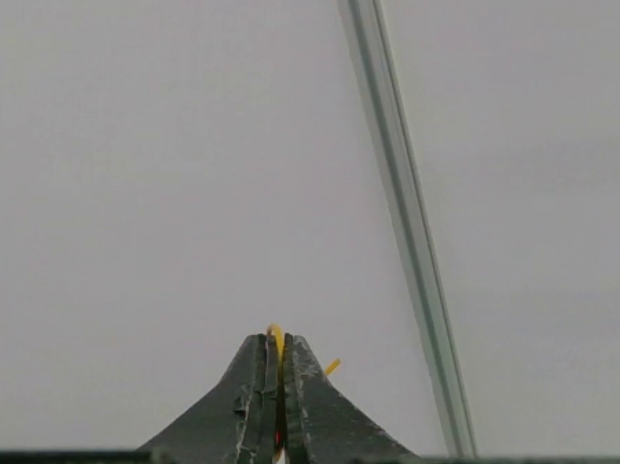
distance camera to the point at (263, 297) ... 24 in
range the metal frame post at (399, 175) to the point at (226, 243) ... 8 in
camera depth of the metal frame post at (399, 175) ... 25 in
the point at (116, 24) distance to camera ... 21 in
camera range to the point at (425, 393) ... 30 in
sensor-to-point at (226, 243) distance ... 23 in
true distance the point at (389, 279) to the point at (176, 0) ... 15 in
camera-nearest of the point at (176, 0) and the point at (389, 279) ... The point at (176, 0)
